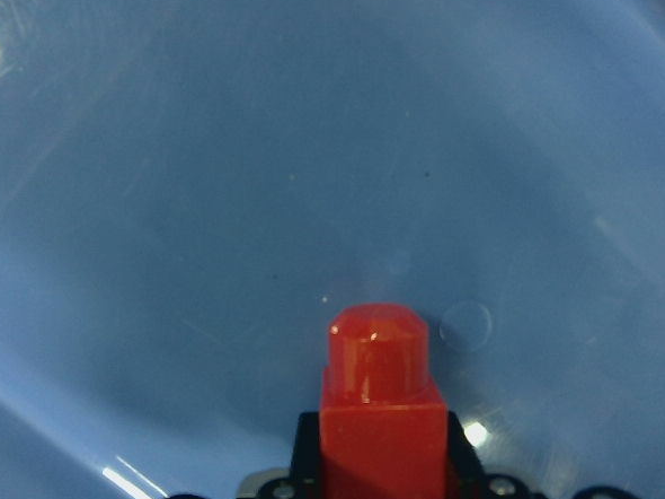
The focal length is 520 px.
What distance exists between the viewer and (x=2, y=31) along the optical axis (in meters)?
0.140

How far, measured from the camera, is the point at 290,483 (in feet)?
0.378

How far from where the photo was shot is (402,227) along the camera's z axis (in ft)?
0.502

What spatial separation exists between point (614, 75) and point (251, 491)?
0.492 ft

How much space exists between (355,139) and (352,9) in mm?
35

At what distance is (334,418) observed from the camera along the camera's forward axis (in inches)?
4.96

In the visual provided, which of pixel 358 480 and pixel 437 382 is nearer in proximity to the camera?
pixel 358 480

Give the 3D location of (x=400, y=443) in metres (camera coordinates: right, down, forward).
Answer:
(0.017, 0.047, 0.127)

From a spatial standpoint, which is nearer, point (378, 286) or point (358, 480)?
point (358, 480)

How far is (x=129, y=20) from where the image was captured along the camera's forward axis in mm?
142

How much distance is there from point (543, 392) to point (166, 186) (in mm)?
130

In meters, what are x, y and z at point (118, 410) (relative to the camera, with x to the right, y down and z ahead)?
(-0.063, 0.047, 0.154)

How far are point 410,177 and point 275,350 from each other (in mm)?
64

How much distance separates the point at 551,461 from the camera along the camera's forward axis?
0.543 ft

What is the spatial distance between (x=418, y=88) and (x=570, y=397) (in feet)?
0.348

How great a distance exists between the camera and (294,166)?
5.87 inches

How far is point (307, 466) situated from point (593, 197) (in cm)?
11.2

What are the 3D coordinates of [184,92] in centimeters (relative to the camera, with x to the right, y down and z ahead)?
(-4.1, -4.3, 14.5)

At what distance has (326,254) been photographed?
0.153 meters

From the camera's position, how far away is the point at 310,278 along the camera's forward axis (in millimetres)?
153

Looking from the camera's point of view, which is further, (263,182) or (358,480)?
(263,182)
